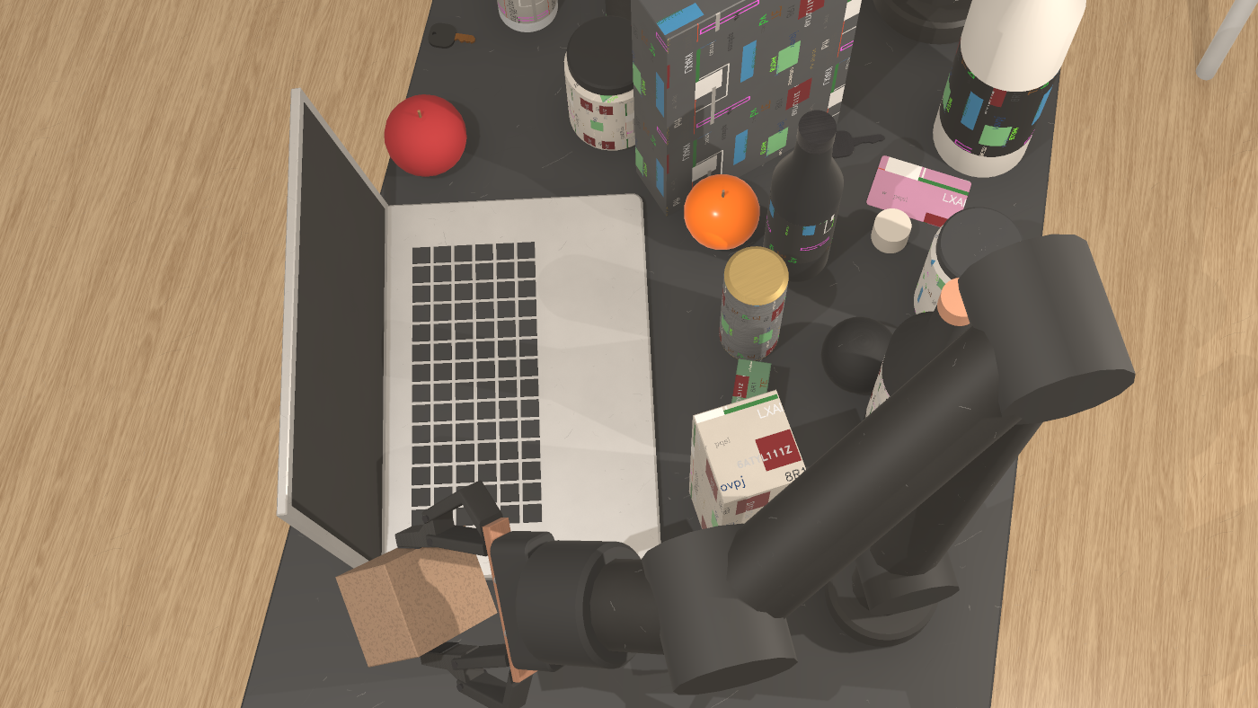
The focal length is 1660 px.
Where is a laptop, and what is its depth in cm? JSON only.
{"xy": [460, 359], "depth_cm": 147.1}
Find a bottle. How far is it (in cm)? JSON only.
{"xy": [805, 199], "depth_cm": 136.5}
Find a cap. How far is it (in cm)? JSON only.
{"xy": [890, 231], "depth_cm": 149.5}
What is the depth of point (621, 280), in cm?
149.6
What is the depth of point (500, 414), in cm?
145.1
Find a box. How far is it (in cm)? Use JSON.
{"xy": [414, 601], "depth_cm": 103.3}
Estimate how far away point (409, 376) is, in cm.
146.6
